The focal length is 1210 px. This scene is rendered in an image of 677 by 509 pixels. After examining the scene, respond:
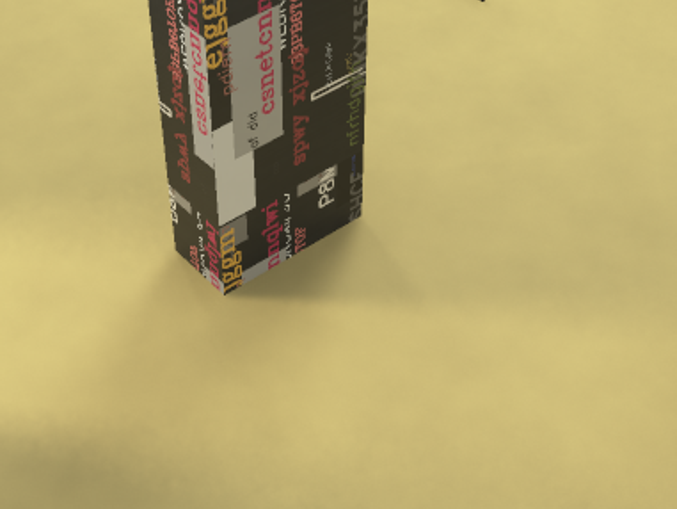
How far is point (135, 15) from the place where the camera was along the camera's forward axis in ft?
2.422

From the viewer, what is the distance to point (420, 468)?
19.64 inches

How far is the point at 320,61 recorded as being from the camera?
1.706 feet

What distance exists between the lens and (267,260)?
0.573 meters
